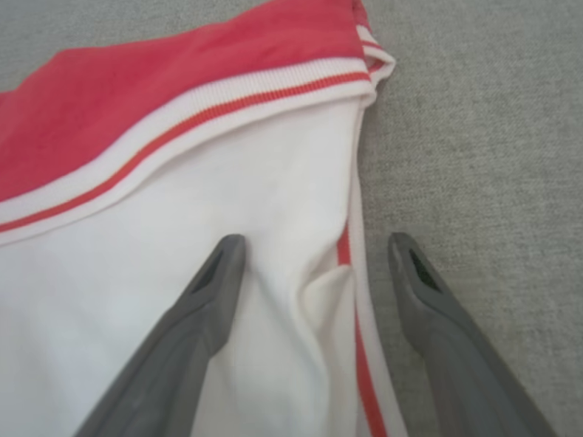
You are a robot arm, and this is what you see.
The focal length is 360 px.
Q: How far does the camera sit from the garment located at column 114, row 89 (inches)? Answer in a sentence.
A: The garment located at column 114, row 89 lies at roughly 4.8 in from the camera.
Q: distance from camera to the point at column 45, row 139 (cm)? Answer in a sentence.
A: The z-distance from the camera to the point at column 45, row 139 is 12.2 cm.
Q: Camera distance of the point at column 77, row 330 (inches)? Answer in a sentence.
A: From where the picture was taken, the point at column 77, row 330 is about 4.2 in away.
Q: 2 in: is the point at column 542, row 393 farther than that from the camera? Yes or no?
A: yes
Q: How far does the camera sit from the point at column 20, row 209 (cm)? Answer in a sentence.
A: The distance from the camera to the point at column 20, row 209 is 11.8 cm.
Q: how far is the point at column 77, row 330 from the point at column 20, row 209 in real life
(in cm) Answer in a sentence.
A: Between the point at column 20, row 209 and the point at column 77, row 330, the distance is 4.3 cm.
